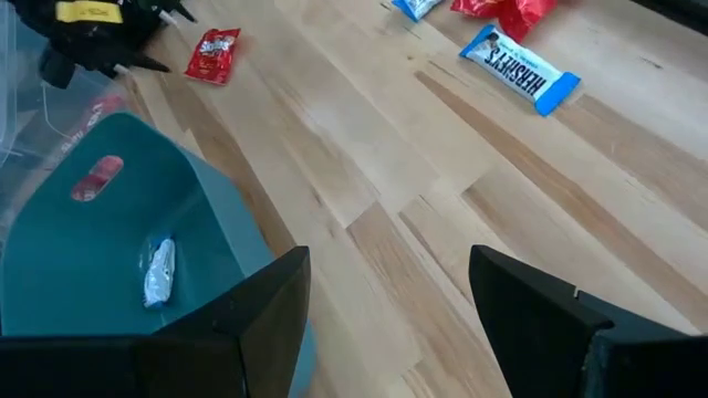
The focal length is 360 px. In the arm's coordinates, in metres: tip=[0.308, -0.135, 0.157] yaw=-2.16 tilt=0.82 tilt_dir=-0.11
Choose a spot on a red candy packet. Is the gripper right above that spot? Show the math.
Red candy packet: pixel (210, 65)
Spot straight below the gripper: (482, 299)
Gap right in the image ≈ -0.295 m
Gap up in the image ≈ 0.294 m
Image right, in the arm's axes = (cos(yaw), sin(yaw)) = (cos(-2.16), sin(-2.16)) = (-0.556, -0.831)
Image up, in the arm's axes = (-sin(yaw), cos(yaw)) = (0.831, -0.556)
Move = gap right × image right + gap up × image up = -0.295 × (-0.556, -0.831) + 0.294 × (0.831, -0.556) = (0.408, 0.082) m
Goal = tip + move = (0.308, -0.135) + (0.408, 0.082) = (0.716, -0.053) m
Length of the move = √(0.408² + 0.082²) = 0.416 m
Lined up (within 0.02 m)? 0.416 ≥ 0.02, so no
